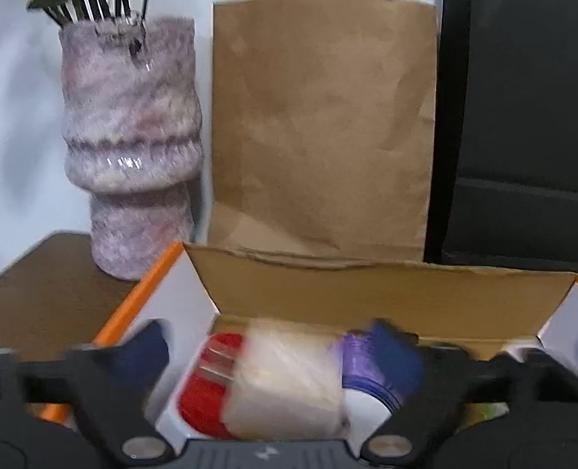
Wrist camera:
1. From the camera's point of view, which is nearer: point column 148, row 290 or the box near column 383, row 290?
Point column 148, row 290.
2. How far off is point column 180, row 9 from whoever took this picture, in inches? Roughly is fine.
15 inches.
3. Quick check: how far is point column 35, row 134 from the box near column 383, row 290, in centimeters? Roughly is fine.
45 centimeters.
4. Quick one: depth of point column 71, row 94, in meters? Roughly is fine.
0.30 meters.
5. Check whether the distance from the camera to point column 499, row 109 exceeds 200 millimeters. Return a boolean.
True
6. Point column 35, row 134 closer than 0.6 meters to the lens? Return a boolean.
True
